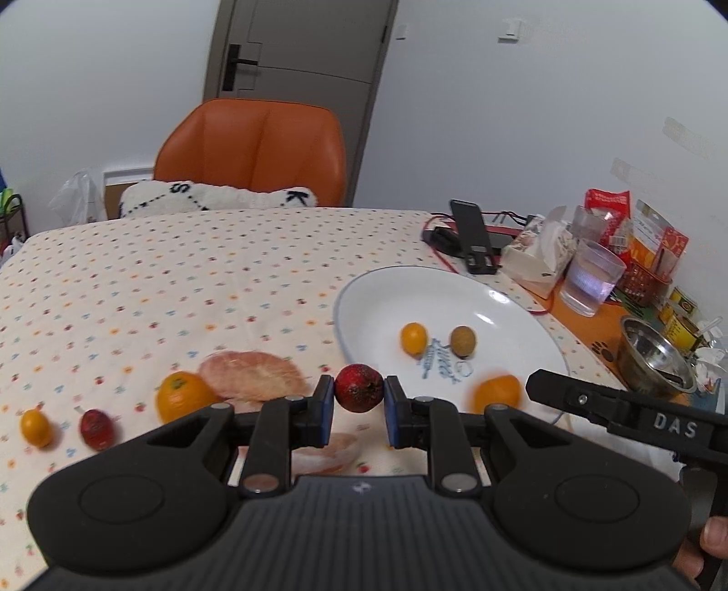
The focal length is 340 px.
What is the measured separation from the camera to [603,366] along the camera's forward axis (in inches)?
12.80

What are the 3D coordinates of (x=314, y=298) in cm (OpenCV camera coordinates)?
(-4.6, -0.5, 33.0)

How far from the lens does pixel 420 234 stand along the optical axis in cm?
53.4

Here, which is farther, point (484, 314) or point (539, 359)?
point (484, 314)

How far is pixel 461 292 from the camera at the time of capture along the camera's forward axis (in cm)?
34.0

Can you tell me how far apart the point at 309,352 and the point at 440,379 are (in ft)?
0.355

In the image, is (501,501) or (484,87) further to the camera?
(484,87)

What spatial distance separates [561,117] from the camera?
2.495 feet

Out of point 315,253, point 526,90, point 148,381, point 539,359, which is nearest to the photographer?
point 148,381

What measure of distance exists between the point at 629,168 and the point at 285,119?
2.907ft

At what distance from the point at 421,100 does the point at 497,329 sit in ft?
4.408

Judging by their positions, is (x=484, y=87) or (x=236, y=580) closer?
(x=236, y=580)

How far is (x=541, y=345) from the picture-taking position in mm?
287

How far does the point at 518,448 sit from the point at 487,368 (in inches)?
9.09

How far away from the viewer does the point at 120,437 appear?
16.3 centimetres

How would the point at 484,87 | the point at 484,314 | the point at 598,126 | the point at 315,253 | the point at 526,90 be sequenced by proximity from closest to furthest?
the point at 484,314, the point at 315,253, the point at 598,126, the point at 526,90, the point at 484,87

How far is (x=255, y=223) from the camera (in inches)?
17.70

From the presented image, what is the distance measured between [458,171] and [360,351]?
113.6cm

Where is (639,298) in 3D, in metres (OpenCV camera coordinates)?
(0.611, -0.011, 0.560)

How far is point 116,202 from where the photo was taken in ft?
4.067

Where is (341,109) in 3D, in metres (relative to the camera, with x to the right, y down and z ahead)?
(-0.105, -1.021, 1.573)

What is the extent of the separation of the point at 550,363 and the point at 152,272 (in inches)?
15.80

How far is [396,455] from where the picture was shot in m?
0.204
